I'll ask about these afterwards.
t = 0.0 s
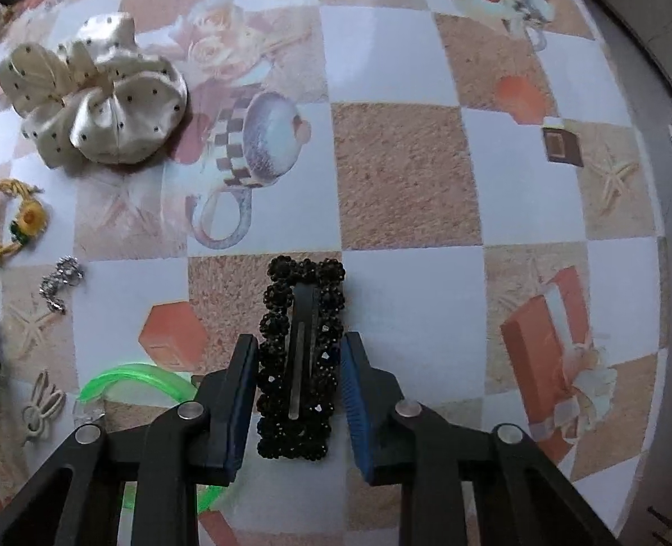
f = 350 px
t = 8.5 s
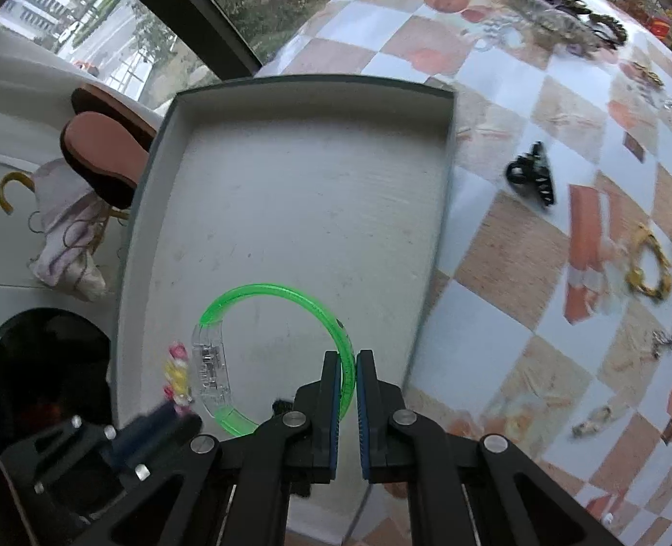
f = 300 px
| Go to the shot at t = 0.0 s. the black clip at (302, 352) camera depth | 119 millimeters. |
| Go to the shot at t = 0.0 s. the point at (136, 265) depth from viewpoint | 133 millimeters. |
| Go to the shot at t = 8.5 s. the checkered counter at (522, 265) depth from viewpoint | 154 millimeters. |
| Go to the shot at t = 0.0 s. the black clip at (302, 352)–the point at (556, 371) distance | 123 millimeters. |
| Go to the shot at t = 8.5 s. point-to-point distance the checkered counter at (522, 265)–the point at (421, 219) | 69 millimeters. |
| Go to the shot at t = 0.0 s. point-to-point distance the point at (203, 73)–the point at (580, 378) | 243 millimeters. |
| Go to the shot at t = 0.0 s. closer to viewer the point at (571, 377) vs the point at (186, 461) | The point at (186, 461). |
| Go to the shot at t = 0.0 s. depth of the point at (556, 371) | 139 millimeters. |
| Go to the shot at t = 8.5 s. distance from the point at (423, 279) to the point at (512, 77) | 178 millimeters. |
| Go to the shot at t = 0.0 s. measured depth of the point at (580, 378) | 139 millimeters. |
